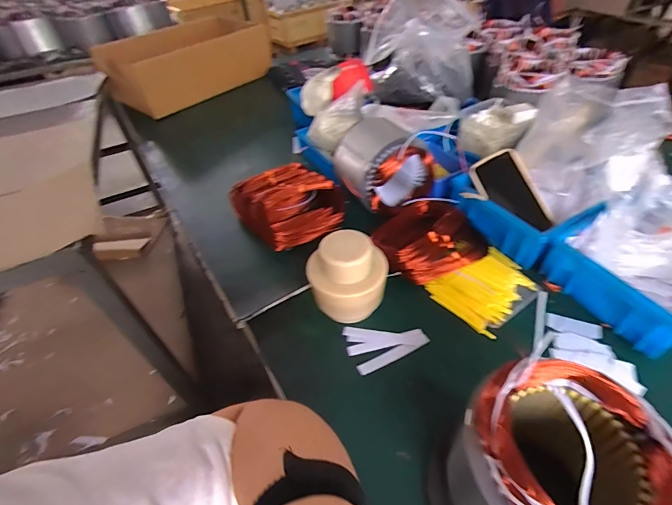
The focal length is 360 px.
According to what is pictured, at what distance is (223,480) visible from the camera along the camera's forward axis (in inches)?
9.28

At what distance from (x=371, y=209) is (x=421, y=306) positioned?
21.0cm

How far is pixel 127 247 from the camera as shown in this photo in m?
1.59

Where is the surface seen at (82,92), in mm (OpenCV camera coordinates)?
(-818, -517, 1192)

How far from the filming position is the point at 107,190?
2.13 m

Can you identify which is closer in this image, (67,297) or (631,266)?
(631,266)

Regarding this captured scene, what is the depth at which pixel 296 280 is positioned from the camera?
1.973 feet

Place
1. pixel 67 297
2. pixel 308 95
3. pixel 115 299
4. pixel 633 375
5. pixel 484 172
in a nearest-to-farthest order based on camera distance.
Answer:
1. pixel 633 375
2. pixel 484 172
3. pixel 308 95
4. pixel 115 299
5. pixel 67 297

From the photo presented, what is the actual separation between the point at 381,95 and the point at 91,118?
89.6 centimetres

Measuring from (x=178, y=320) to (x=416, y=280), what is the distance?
3.377ft

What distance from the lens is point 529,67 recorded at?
872 mm

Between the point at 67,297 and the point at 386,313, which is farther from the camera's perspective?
the point at 67,297

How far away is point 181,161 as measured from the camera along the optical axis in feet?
4.39

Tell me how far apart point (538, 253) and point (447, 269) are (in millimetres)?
158

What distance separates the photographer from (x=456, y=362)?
1.623ft

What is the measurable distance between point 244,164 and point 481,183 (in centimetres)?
64.0

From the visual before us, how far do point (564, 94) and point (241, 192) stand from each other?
1.923 feet

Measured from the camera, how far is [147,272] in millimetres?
1450

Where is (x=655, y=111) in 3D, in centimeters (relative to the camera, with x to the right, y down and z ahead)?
(44.5, -19.5, 48.9)

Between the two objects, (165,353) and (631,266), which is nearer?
(631,266)

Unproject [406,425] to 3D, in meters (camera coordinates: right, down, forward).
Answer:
(0.089, 0.216, 0.445)

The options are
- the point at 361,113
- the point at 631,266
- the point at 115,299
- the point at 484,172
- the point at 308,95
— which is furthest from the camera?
the point at 115,299

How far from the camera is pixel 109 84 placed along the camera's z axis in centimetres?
122.5
